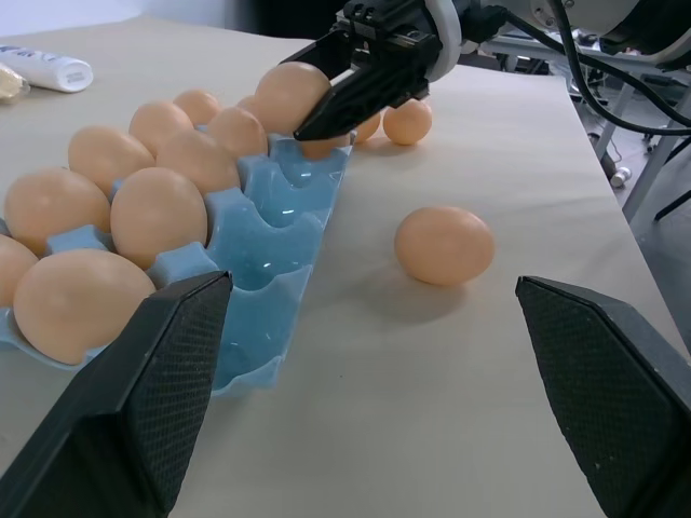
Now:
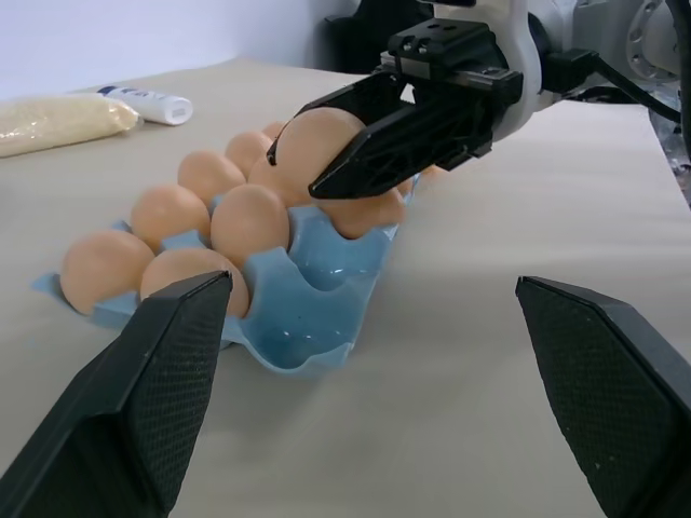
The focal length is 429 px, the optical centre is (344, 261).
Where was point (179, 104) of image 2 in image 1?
[76, 67]
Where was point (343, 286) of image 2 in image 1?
[273, 284]
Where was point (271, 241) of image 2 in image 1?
[184, 236]
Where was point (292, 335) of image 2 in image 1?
hidden
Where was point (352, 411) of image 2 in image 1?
[289, 425]
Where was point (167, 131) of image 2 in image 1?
[61, 99]
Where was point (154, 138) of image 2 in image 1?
[45, 108]
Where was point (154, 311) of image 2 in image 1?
on the gripper
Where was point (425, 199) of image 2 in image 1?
[358, 175]
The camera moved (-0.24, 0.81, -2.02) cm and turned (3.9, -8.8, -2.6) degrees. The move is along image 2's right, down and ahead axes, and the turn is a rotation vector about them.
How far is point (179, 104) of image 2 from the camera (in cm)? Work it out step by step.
Same point in image 1: (76, 67)
Lens distortion: small
Corrected for the turn = (76, 67) rotated by (-3.9, 8.8, 2.6) degrees = (173, 105)
Disparity in x = 173 - 179 = -6 px, too small to triangulate
Depth: about 47.0 cm
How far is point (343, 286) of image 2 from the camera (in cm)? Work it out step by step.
Same point in image 1: (273, 284)
Lens distortion: small
Corrected for the turn = (273, 284) rotated by (-3.9, 8.8, 2.6) degrees = (338, 311)
Disparity in y = 311 - 286 = 25 px
Pixels from centre = 311 - 261 = 50 px
Depth = (focal length * move down - pixels from centre * move ahead) / disparity = (429 * 0.81 - 50 * (-2.02)) / 25 = (347.49 - (-101)) / 25 = 448.49 / 25 = 17.9 cm
